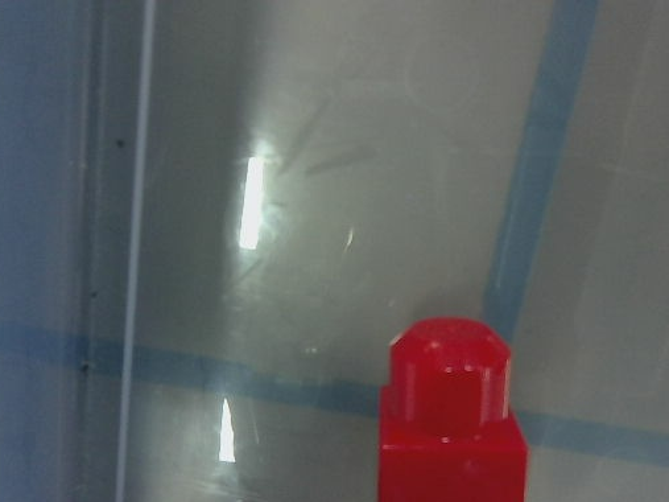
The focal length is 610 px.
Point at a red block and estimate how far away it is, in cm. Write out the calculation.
Pixel: (451, 441)
Edge pixels: (380, 457), (525, 457)
Apparent size = 525 − 380 = 145 px
Actual size ≈ 3.0 cm
Depth = focal length × actual size ÷ apparent size = 610 × 3.0 ÷ 145 = 12.6 cm
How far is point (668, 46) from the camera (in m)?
0.134
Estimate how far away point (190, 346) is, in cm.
15.9
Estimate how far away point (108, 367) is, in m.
0.161
